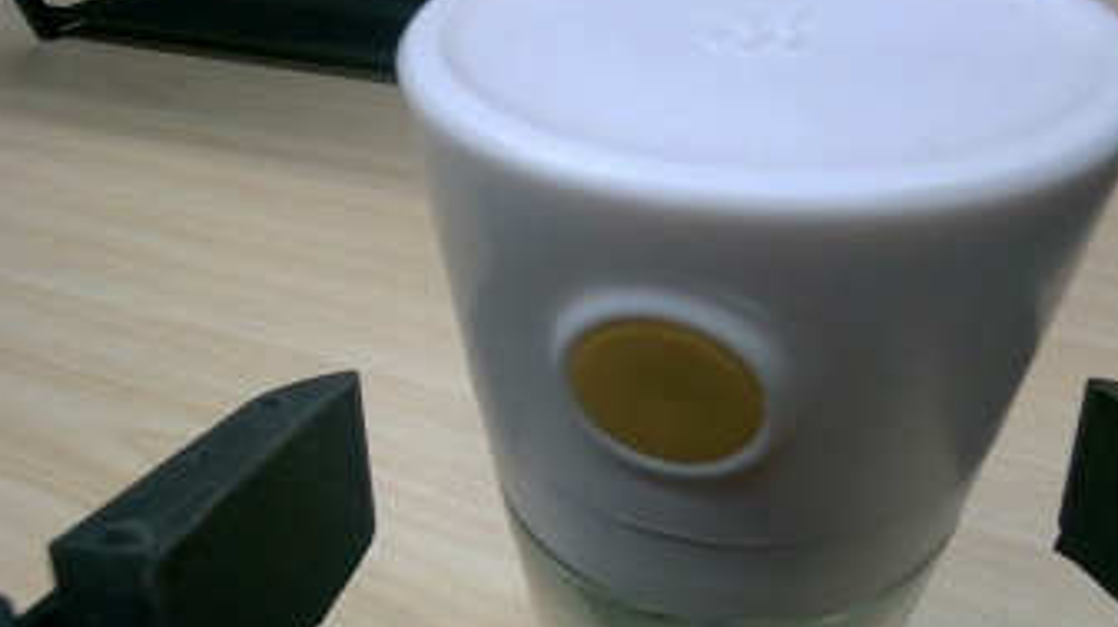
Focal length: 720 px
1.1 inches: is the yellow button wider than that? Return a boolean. false
